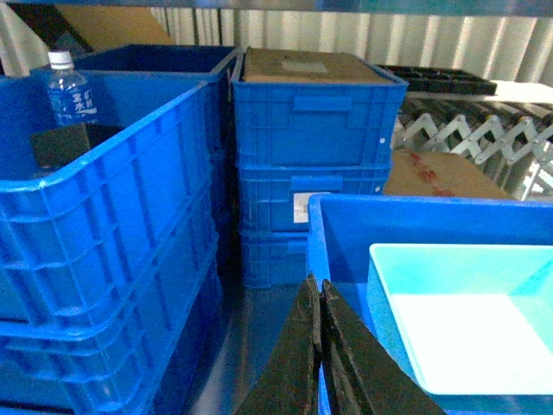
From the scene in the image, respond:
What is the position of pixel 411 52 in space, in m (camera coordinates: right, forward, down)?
(0.568, 1.561, -0.731)

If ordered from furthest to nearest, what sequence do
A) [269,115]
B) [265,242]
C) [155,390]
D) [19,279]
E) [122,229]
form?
1. [265,242]
2. [269,115]
3. [155,390]
4. [122,229]
5. [19,279]

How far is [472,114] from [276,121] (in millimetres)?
836

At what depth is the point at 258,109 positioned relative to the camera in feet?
2.034

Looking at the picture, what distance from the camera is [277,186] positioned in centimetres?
69.5

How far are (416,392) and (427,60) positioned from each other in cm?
179.3

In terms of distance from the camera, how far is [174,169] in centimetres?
49.7

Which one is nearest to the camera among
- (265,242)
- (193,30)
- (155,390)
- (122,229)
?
(122,229)

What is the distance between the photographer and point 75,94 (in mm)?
548

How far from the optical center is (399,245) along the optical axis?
533 millimetres

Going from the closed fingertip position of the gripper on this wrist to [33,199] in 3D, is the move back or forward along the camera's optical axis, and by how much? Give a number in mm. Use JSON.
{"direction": "forward", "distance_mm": 159}

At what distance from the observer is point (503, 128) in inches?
44.33

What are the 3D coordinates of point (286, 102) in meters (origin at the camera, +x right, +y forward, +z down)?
(0.004, 0.615, -0.199)

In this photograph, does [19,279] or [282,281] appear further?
[282,281]

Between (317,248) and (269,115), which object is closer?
(317,248)

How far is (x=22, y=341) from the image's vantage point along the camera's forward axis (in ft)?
1.122

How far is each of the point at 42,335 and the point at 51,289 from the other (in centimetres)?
5.3

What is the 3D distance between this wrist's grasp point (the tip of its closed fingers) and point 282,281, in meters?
0.756

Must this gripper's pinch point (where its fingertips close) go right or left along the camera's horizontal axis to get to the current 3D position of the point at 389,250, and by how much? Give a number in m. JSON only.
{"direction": "right", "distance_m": 0.151}

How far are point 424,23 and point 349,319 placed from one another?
173.3cm

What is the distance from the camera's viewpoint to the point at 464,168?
1.028 m

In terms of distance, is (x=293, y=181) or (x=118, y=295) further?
(x=293, y=181)

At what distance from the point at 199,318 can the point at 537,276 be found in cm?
58.4

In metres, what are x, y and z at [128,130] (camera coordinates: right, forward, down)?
(-0.162, 0.367, -0.089)

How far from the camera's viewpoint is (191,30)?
1.438 m

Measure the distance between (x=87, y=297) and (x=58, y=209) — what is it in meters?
0.092

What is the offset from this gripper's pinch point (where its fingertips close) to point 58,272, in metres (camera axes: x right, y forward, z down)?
(-0.201, 0.199, 0.026)
